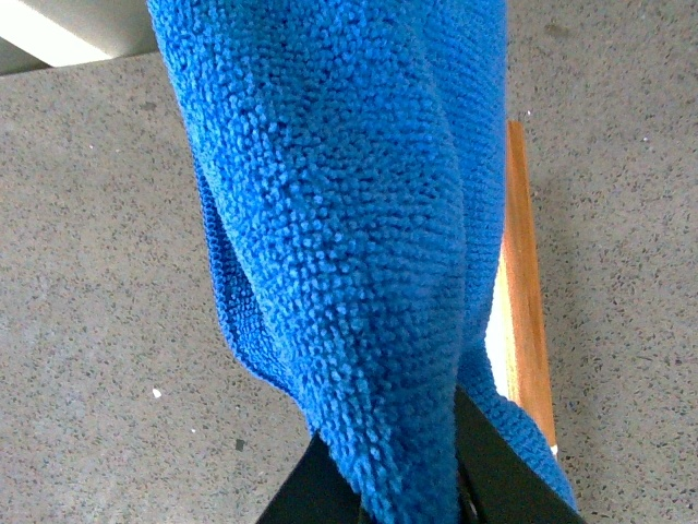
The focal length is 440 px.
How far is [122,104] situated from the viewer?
32.9 centimetres

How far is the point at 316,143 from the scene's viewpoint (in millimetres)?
69

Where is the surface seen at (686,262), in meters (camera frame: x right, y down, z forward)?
(0.194, -0.003, 0.248)

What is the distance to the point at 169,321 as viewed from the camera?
304 millimetres

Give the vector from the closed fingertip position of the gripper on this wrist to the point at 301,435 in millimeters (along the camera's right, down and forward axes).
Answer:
(-39, 85, 176)

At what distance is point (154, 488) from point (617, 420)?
0.297 meters

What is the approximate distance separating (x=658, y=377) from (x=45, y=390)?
40.9 cm

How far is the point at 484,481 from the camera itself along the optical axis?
62mm

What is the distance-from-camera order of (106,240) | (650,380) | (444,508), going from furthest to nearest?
(106,240)
(650,380)
(444,508)

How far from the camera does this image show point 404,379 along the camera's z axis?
0.210 ft

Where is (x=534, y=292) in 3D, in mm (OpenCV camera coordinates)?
(65, 8, 151)

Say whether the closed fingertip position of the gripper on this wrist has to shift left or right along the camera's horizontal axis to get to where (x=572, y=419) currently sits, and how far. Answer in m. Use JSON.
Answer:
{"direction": "right", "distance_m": 0.121}

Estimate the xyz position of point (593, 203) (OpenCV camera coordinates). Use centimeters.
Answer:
(14.8, -3.9, 26.1)

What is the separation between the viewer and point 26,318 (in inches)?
12.96

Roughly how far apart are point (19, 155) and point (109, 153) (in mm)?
85

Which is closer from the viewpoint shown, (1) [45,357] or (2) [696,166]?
(2) [696,166]

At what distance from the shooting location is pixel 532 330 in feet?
0.492

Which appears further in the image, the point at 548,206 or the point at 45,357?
the point at 45,357

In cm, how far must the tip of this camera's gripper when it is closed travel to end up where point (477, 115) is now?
6.4

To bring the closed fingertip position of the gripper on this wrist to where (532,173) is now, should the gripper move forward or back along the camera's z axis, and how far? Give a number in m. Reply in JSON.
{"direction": "forward", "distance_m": 0.168}

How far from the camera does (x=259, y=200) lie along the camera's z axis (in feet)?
0.223

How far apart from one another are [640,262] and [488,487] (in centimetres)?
24.6

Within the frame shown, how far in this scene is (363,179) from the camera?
69 mm

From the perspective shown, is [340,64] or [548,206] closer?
[340,64]

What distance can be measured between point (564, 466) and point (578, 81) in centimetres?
23.3

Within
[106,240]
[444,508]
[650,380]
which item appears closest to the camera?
[444,508]
